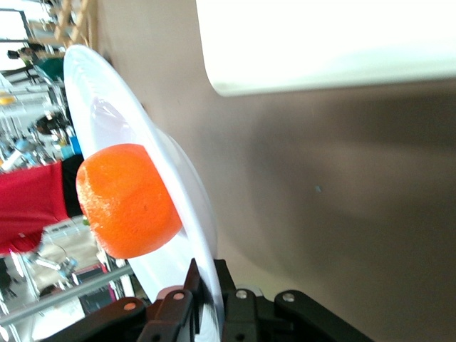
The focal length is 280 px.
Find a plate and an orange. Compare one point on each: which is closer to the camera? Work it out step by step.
Plate: pixel (108, 115), depth ≈ 20.4 cm
Orange: pixel (127, 206), depth ≈ 15.8 cm
Depths: 15.8 < 20.4
Answer: orange
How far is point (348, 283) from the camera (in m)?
0.226
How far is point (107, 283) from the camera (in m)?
1.218
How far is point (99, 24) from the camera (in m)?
0.751
